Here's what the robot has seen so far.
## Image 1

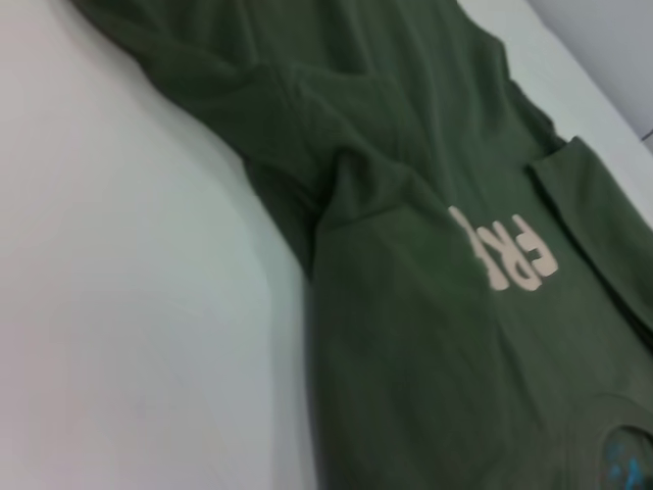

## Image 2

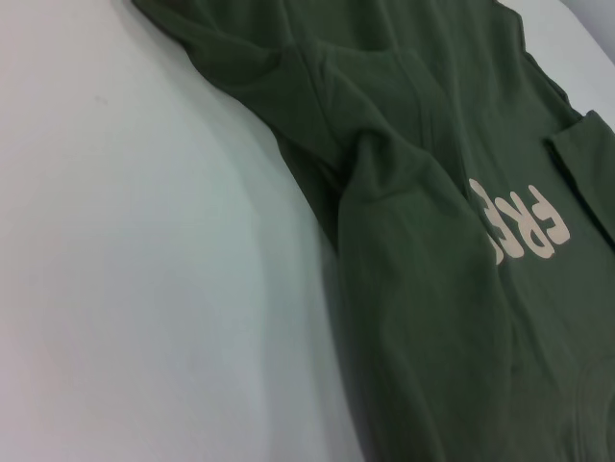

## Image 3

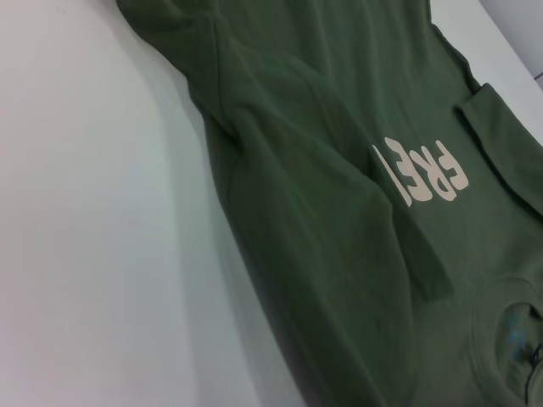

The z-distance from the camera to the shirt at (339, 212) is 27.0 centimeters.
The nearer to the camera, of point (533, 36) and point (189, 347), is point (189, 347).
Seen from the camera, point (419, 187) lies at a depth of 37.6 centimeters.
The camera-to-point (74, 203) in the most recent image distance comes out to 19.5 centimeters.
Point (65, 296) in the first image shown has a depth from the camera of 18.9 centimeters.
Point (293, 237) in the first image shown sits 26.9 centimeters from the camera.
